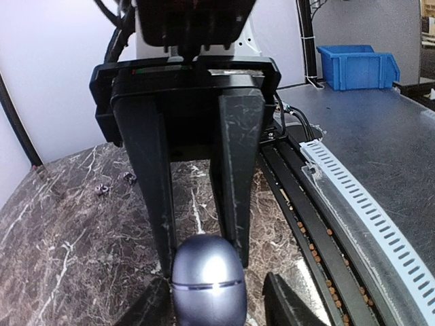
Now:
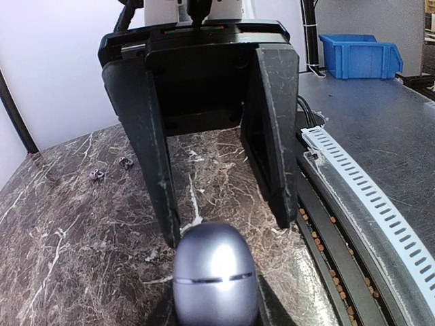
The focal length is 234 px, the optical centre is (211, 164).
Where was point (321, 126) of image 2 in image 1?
[319, 140]
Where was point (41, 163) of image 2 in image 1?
[45, 176]
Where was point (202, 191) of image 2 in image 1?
[204, 206]
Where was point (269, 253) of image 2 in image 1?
[268, 265]
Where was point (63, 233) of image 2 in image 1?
[70, 246]
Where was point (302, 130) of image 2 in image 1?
[301, 144]
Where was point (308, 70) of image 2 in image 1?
[306, 82]
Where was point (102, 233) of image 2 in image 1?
[109, 246]
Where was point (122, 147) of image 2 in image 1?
[126, 162]
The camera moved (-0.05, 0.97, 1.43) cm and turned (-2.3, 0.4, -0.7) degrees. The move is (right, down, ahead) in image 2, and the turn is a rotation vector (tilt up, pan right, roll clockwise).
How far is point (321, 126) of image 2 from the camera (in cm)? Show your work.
Match in image 1: (319, 140)
Lens distortion: too large to triangulate
Estimated depth ~ 39.1 cm
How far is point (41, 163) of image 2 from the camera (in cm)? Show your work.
Match in image 1: (45, 176)
Lens distortion: too large to triangulate
Estimated depth ~ 54.6 cm
